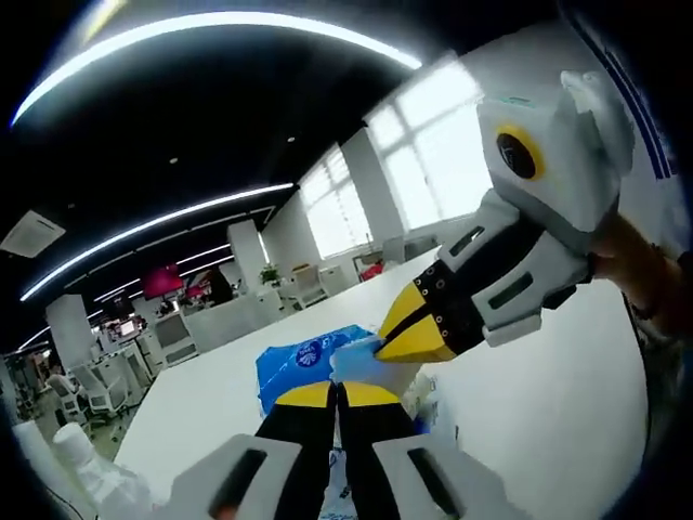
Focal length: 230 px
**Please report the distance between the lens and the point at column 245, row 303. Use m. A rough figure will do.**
1.23

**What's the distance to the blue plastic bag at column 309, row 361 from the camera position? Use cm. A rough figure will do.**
15

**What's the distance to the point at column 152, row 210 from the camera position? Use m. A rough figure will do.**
2.77

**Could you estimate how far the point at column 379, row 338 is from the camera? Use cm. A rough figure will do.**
13

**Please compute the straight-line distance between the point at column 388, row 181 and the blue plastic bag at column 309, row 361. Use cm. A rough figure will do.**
314

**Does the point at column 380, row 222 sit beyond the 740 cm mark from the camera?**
nope

